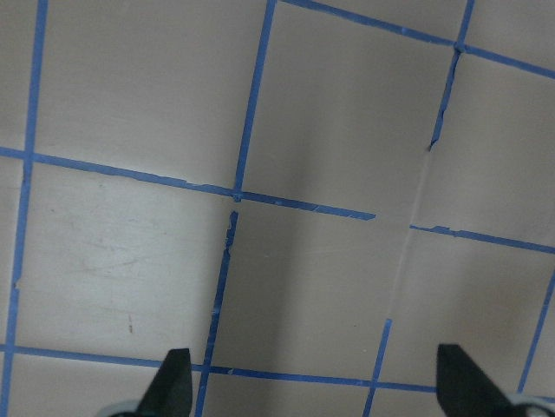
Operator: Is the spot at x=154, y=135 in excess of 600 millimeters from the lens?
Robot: No
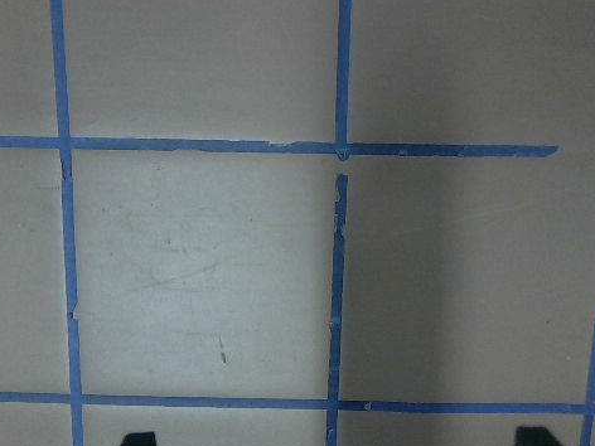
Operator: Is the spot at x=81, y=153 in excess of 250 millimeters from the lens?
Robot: Yes
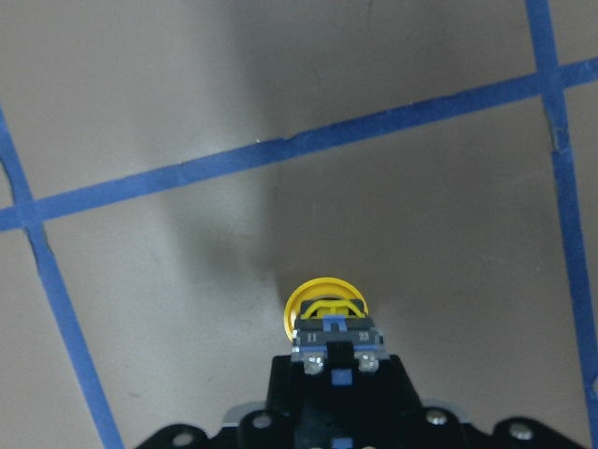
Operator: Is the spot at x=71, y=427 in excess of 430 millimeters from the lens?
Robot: No
